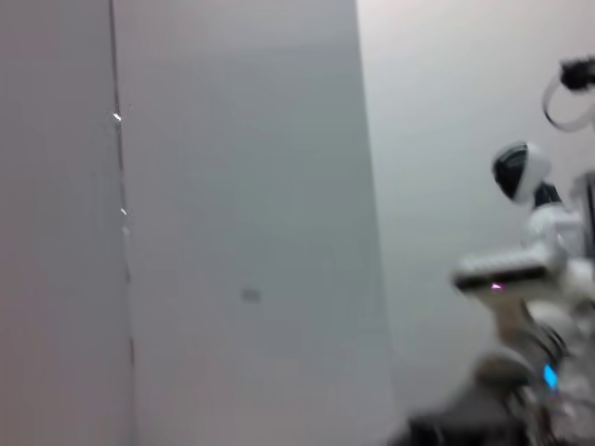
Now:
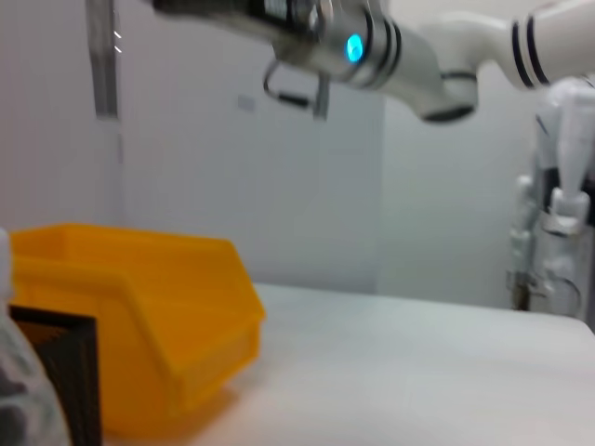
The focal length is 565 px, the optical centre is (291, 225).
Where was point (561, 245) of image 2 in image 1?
[575, 370]
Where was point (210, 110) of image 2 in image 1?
[217, 305]
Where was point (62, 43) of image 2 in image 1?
[76, 271]
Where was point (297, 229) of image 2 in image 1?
[316, 414]
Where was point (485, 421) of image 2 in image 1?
out of view
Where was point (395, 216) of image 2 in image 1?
[402, 353]
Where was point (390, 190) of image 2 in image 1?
[392, 328]
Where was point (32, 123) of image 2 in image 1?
[51, 357]
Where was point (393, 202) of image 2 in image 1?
[398, 339]
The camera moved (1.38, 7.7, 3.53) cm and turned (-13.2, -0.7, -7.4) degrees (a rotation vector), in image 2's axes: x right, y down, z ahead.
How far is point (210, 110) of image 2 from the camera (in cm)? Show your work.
In image 1: (217, 305)
Lens distortion: small
With the camera's turn undone = (217, 305) rotated by (13.2, 0.7, 7.4) degrees = (223, 165)
Parallax in y = 165 − 110 = 55 px
Pixels from centre = 165 − 225 = -60 px
Depth = (focal length × move down − pixels from centre × move ahead) ÷ parallax = (565 × 7.7 − (-60) × 3.53) ÷ 55 = (4350.5 − (-211.8)) ÷ 55 = 4562.3 ÷ 55 = 83.0 cm
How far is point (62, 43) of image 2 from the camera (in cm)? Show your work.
In image 1: (76, 271)
Lens distortion: small
With the camera's turn undone = (76, 271) rotated by (13.2, 0.7, 7.4) degrees = (85, 112)
Parallax in y = 112 − 43 = 69 px
Pixels from centre = 112 − 225 = -113 px
Depth = (focal length × move down − pixels from centre × move ahead) ÷ parallax = (565 × 7.7 − (-113) × 3.53) ÷ 69 = (4350.5 − (-398.89)) ÷ 69 = 4749.39 ÷ 69 = 68.8 cm
